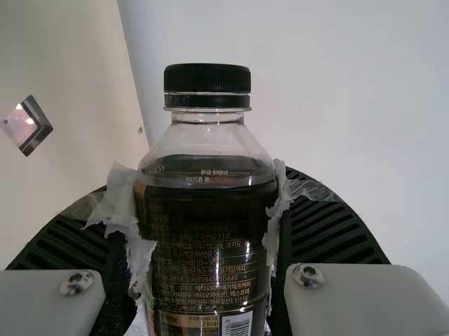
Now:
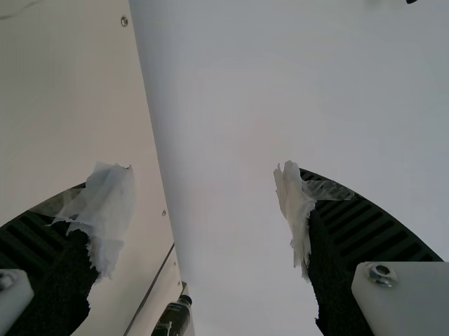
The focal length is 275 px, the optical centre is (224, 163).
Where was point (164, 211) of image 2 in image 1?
[140, 129]
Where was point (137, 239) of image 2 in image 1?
[109, 156]
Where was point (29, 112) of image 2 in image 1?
out of view
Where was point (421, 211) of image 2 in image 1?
[416, 132]
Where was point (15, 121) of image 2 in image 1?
out of view
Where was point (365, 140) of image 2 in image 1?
[372, 44]
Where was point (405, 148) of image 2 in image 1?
[415, 55]
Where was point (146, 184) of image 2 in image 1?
[116, 93]
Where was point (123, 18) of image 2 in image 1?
out of view
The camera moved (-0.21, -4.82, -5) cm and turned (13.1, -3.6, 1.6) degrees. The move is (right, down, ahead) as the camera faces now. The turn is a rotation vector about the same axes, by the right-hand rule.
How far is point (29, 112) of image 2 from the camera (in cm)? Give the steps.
In image 1: out of view, so can't triangulate
Estimated depth ≈ 28.3 cm
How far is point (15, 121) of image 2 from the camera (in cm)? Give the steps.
In image 1: out of view, so can't triangulate
Estimated depth ≈ 27.2 cm
